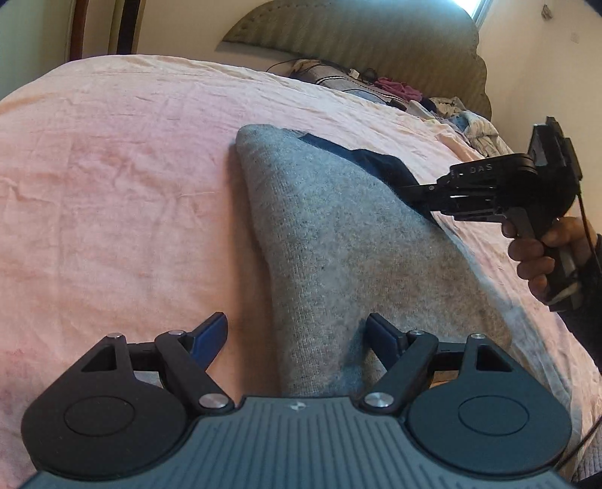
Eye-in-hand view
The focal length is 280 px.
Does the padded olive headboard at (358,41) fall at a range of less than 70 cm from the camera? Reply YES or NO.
NO

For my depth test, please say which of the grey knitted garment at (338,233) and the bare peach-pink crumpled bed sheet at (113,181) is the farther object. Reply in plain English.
Of the pair the grey knitted garment at (338,233) and the bare peach-pink crumpled bed sheet at (113,181), the one farther out is the bare peach-pink crumpled bed sheet.

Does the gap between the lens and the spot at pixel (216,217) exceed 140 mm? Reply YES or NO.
YES

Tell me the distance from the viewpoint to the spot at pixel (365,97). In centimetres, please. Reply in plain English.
The distance between the lens and the spot at pixel (365,97) is 88.1 cm.

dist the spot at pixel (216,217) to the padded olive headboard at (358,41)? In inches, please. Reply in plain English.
The spot at pixel (216,217) and the padded olive headboard at (358,41) sit about 59.5 in from each other.

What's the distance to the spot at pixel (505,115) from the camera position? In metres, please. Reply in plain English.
Relative to the camera, the spot at pixel (505,115) sits at a depth of 1.776 m.

